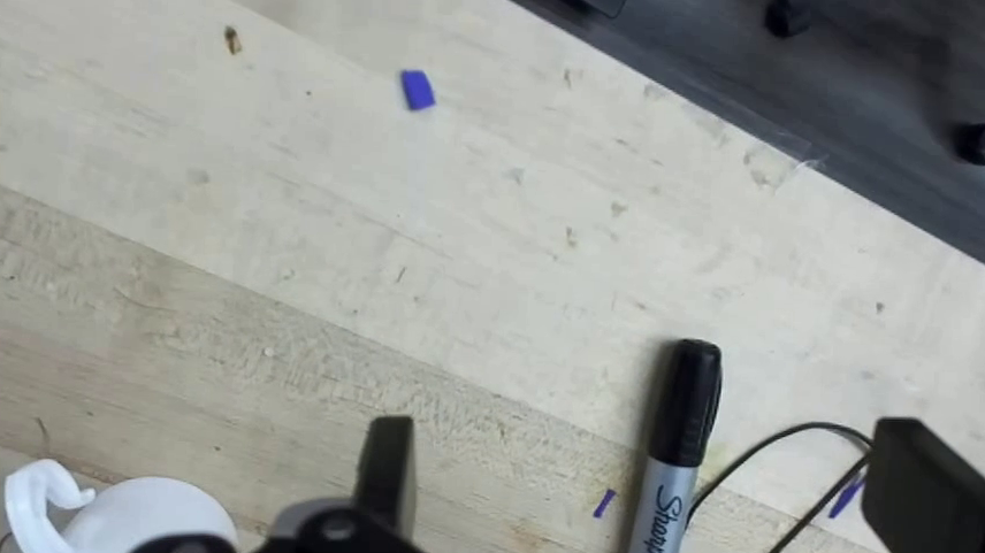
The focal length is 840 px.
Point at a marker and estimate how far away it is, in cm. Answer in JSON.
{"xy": [662, 521], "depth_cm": 35.1}
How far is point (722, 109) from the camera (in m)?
1.296
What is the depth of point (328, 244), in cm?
31.9
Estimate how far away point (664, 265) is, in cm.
34.4
